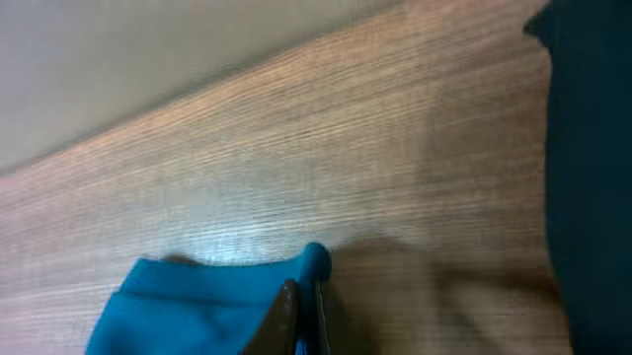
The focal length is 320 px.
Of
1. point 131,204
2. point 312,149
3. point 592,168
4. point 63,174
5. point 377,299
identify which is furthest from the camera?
point 63,174

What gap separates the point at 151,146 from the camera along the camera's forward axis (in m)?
0.190

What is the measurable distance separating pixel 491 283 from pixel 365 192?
0.178ft

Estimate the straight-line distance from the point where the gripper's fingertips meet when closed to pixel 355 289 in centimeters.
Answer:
3.6

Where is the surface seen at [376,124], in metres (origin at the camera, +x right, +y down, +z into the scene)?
(0.027, -0.022, 0.137)

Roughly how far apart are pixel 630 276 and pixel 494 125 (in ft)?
0.195

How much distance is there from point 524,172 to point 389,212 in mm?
49

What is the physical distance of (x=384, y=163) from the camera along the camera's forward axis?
132 millimetres

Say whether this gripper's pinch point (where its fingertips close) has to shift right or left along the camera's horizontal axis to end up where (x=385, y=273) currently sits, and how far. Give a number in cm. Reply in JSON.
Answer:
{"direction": "right", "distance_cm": 2.8}

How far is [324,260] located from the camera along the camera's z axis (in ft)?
0.434

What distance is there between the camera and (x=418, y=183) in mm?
124

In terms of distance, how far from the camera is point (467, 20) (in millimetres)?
131

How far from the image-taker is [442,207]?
11.9 centimetres

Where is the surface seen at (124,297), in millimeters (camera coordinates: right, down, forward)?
(-92, 59, 156)

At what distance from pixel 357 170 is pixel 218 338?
95 mm

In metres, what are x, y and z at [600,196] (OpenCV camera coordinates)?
(0.087, 0.006, 0.096)

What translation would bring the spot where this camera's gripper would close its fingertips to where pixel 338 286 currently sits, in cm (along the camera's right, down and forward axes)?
(1.0, 0.9, 3.3)

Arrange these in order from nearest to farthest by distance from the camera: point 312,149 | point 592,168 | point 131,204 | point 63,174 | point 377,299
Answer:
point 592,168 → point 377,299 → point 312,149 → point 131,204 → point 63,174

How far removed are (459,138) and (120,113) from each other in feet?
0.631

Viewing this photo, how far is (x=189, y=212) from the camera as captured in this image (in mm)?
167

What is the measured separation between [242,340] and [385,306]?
63 mm

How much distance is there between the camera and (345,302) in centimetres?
12.6

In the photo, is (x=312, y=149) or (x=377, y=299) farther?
(x=312, y=149)

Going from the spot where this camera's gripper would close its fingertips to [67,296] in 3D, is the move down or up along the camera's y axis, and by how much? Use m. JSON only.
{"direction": "down", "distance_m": 0.037}

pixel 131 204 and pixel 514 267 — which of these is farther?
pixel 131 204

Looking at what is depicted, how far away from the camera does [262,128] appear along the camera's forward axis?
16.0 centimetres

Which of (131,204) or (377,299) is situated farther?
(131,204)
